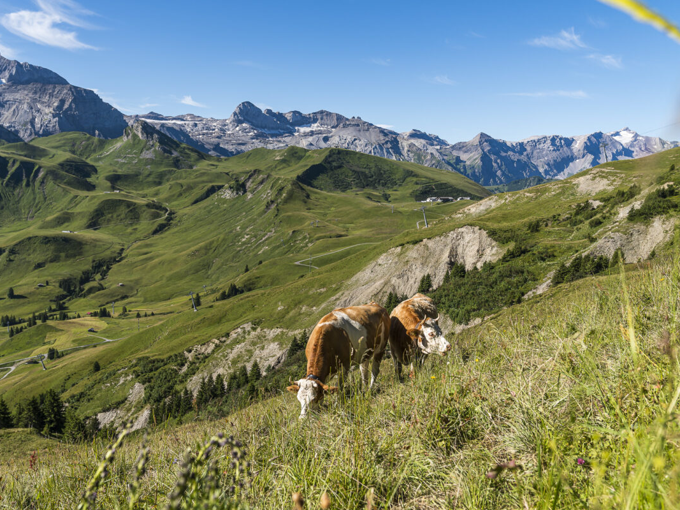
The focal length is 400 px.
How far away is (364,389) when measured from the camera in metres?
8.04

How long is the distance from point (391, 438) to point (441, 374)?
2.65 meters

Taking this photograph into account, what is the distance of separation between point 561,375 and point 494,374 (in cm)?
164

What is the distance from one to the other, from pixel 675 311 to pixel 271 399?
25.3 feet

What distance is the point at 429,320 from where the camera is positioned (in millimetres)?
16212

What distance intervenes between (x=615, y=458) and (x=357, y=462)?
2.56 metres

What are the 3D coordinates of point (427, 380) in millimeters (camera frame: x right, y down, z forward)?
(1634, 2372, 7504)

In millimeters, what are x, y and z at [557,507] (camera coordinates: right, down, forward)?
(1893, 2202, 3521)

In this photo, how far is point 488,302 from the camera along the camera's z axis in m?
57.4

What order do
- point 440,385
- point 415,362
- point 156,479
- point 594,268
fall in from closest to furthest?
point 156,479
point 440,385
point 415,362
point 594,268

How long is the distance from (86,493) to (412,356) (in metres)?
14.3

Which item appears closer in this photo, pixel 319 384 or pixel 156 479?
pixel 156 479

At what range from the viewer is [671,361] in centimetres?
393

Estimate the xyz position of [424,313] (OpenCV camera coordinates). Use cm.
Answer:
(399, 280, 1889)

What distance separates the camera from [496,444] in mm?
5241

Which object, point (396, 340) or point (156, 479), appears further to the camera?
point (396, 340)

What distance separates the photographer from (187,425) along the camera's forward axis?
1242cm

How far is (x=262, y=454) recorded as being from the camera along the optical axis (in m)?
6.04

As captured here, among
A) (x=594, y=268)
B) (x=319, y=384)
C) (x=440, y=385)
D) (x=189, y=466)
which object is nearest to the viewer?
(x=189, y=466)

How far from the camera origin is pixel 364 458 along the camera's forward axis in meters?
4.86

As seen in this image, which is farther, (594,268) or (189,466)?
(594,268)

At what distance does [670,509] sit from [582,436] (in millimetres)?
2688

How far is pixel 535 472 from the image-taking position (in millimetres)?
4077
